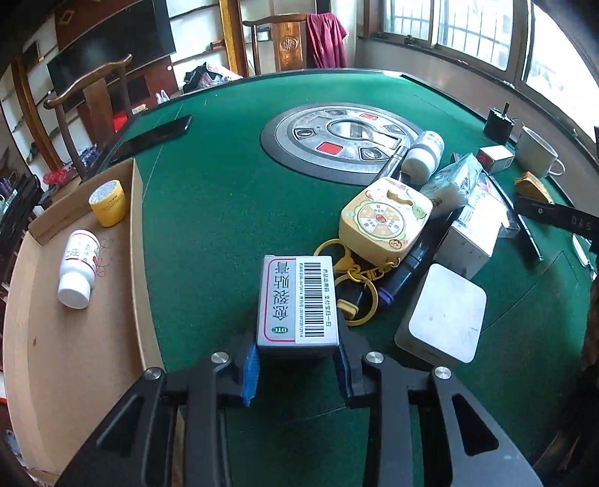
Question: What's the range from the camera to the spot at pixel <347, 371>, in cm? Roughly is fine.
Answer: Approximately 7 cm

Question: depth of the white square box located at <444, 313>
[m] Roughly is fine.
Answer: Approximately 0.10 m

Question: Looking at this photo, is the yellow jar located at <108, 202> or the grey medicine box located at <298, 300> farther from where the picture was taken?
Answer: The yellow jar

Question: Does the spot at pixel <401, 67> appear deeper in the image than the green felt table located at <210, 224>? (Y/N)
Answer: Y

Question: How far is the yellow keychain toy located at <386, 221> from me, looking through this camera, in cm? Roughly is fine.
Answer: Approximately 13 cm

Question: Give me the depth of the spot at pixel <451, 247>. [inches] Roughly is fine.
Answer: Approximately 5 in

